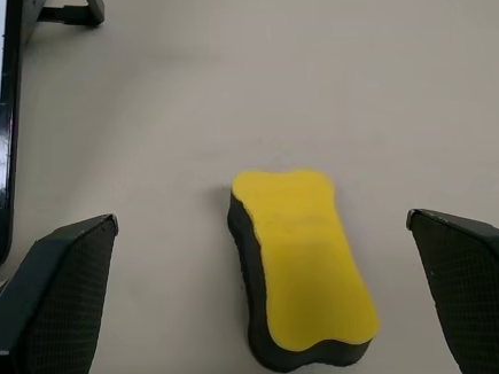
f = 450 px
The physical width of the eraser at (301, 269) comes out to 37 millimeters.
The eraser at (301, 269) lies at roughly 145 millimeters from the camera.
